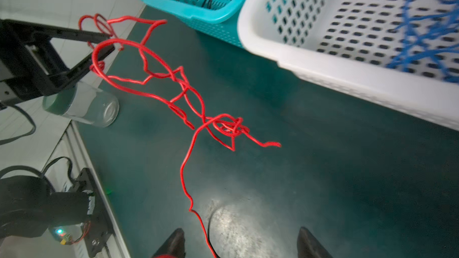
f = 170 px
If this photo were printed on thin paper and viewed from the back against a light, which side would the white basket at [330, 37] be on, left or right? left
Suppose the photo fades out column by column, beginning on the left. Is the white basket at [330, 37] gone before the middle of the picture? no
